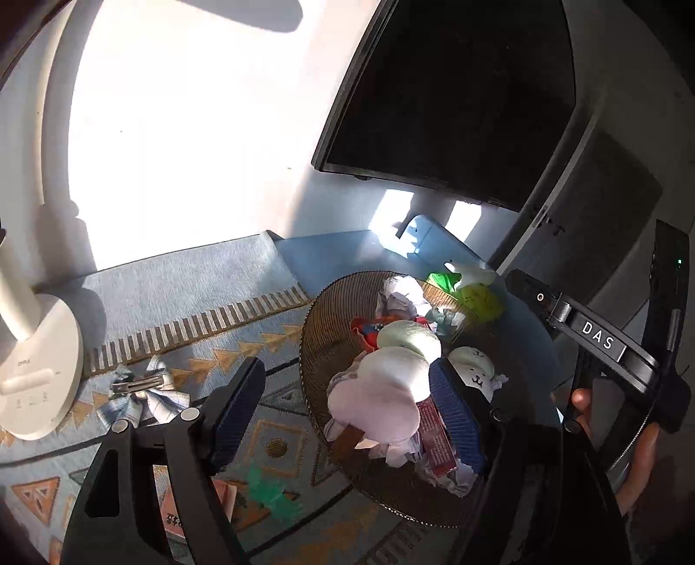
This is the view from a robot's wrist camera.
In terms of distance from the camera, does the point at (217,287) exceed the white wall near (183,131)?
Yes

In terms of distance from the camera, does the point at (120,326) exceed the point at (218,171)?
No

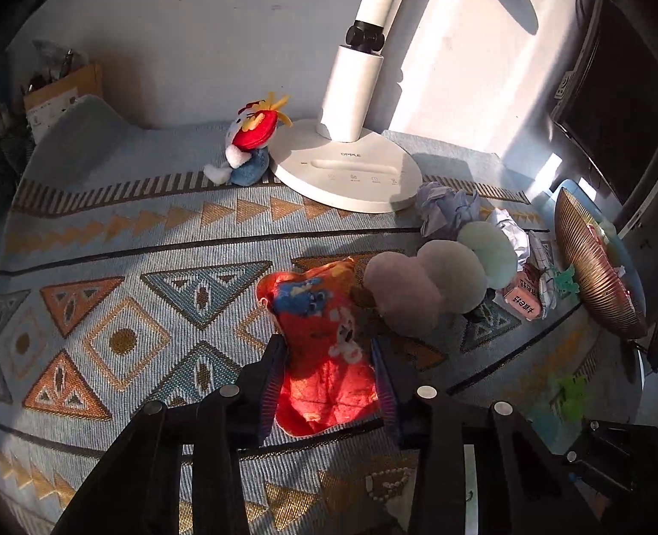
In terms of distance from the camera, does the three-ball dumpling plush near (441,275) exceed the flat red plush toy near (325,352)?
Yes

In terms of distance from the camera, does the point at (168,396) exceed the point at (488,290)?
No

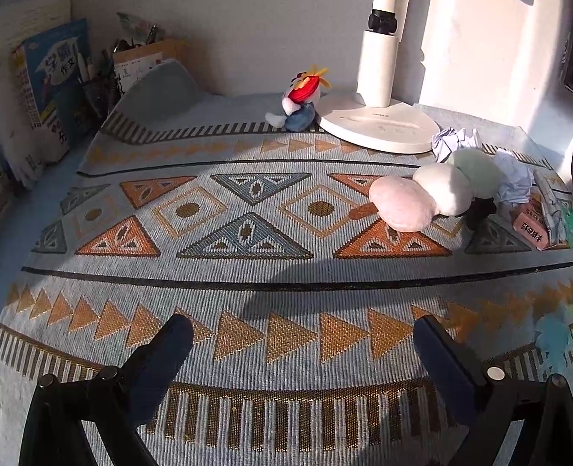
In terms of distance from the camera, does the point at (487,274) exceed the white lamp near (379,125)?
No

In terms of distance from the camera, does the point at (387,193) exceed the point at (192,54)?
No

